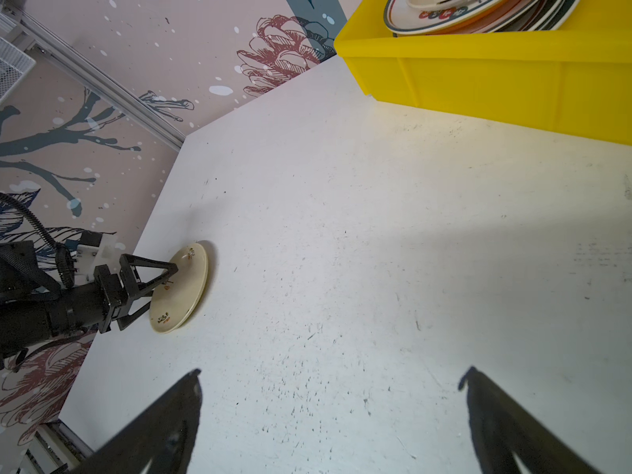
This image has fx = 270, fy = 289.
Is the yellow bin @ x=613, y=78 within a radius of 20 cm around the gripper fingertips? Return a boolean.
False

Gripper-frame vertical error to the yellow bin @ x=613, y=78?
9.6 cm up

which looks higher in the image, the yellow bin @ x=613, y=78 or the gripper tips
The yellow bin @ x=613, y=78

